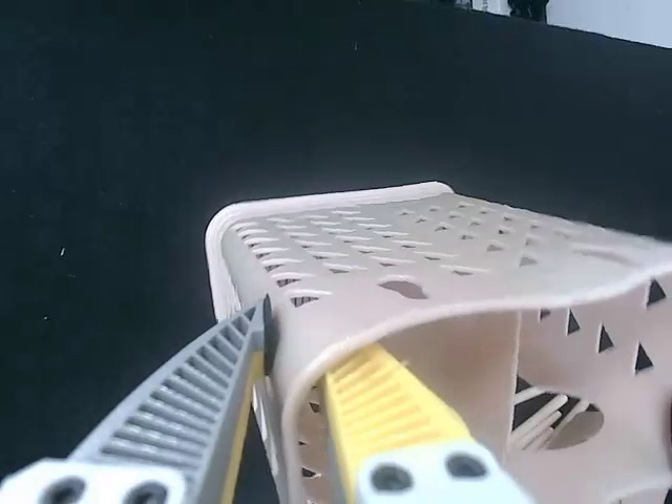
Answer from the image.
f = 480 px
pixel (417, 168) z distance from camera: 311 millimetres.
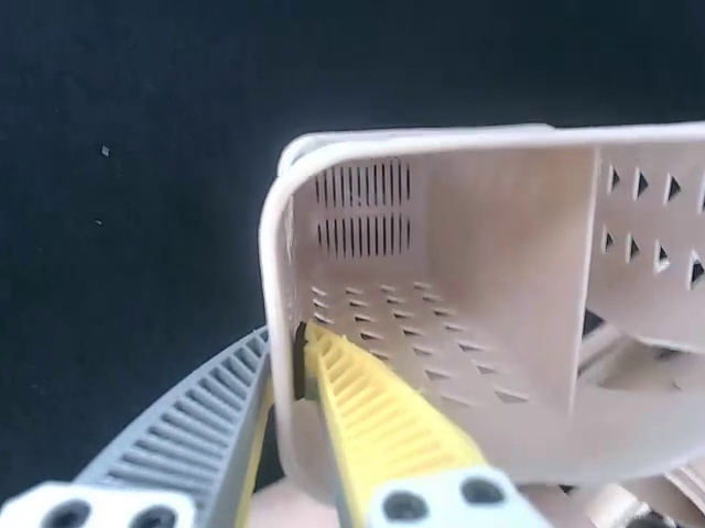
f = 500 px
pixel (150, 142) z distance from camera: 235 millimetres.
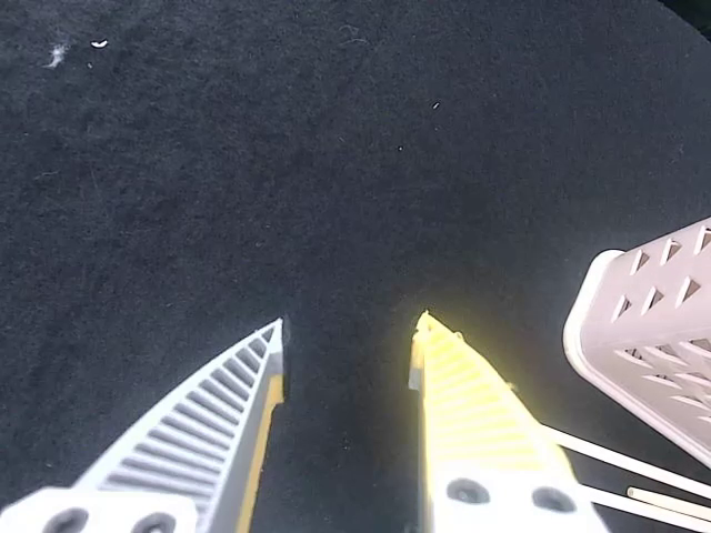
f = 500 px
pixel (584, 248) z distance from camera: 248 millimetres.
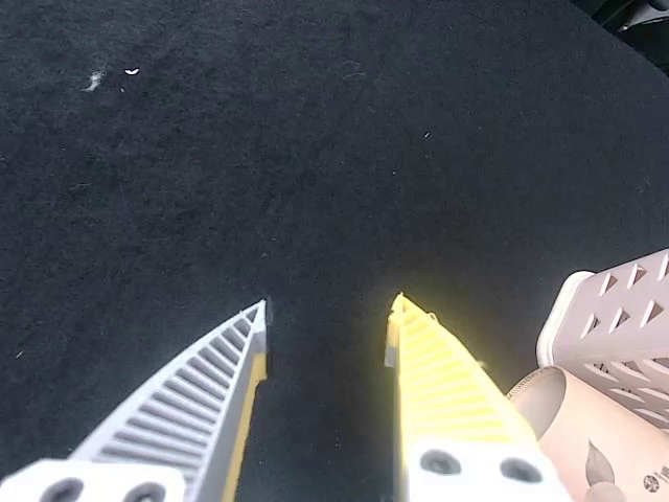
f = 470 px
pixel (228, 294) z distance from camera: 206 millimetres.
